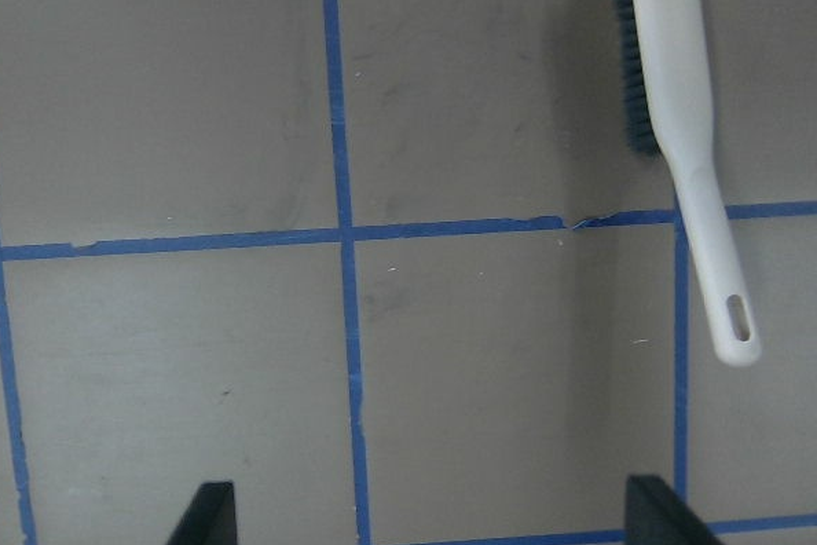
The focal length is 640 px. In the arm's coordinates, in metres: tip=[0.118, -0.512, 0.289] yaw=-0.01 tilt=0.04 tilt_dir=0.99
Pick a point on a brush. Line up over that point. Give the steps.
Brush: pixel (669, 97)
Spot straight below the gripper: (389, 318)
Gap right in the image ≈ 0.171 m
Gap up in the image ≈ 0.143 m
Image right, in the arm's axes = (cos(yaw), sin(yaw)) = (cos(-0.01), sin(-0.01)) = (1.000, -0.010)
Image up, in the arm's axes = (-sin(yaw), cos(yaw)) = (0.010, 1.000)
Move = gap right × image right + gap up × image up = 0.171 × (1.000, -0.010) + 0.143 × (0.010, 1.000) = (0.172, 0.141) m
Goal = tip + move = (0.118, -0.512) + (0.172, 0.141) = (0.290, -0.371) m
Length of the move = √(0.172² + 0.141²) = 0.222 m
Lined up already (within 0.02 m)? 0.222 ≥ 0.02, so no
